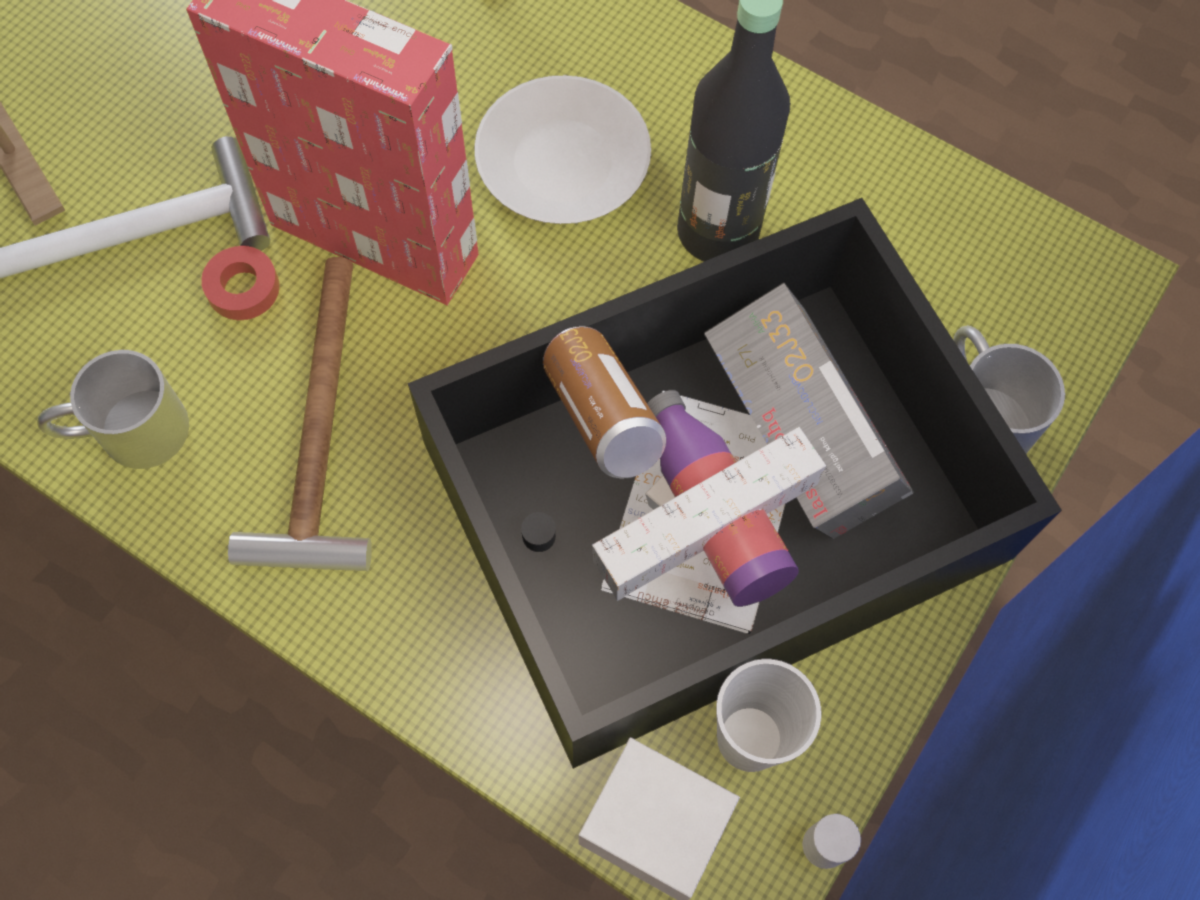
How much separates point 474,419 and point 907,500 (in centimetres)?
36.7

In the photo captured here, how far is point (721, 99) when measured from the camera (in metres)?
1.009

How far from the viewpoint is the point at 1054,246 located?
3.975 ft

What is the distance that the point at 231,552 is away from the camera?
3.483 ft

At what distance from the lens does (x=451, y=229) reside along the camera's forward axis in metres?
1.100

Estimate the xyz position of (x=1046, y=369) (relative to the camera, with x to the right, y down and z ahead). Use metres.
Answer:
(0.363, -0.065, 1.080)

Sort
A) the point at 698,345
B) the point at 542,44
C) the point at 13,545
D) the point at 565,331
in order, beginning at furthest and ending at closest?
the point at 13,545 > the point at 542,44 > the point at 698,345 > the point at 565,331

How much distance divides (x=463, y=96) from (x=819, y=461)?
527mm

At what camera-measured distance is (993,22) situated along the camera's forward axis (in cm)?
248.8

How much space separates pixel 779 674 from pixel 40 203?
77.7cm

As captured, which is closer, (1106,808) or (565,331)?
(1106,808)

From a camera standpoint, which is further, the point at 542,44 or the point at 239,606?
the point at 542,44

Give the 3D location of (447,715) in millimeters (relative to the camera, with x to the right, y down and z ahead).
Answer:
(-119, 208, 1040)

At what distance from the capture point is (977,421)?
40.38 inches

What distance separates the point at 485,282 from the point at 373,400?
0.487 feet

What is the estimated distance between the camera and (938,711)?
199.3 centimetres

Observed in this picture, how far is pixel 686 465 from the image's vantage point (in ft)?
3.318
